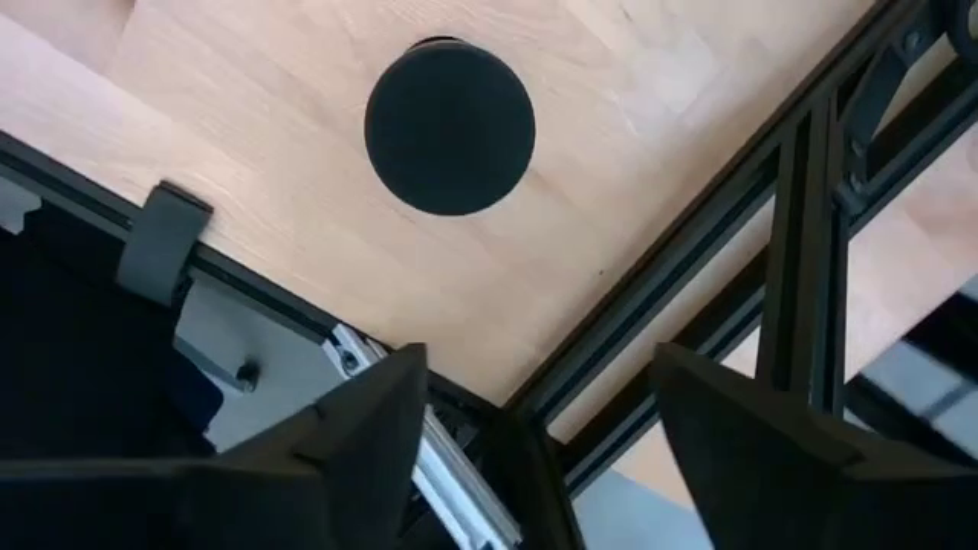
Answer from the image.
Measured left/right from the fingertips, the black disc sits 2.2 centimetres left.
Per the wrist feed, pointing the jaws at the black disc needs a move up.
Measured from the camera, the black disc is 13.6 centimetres away.
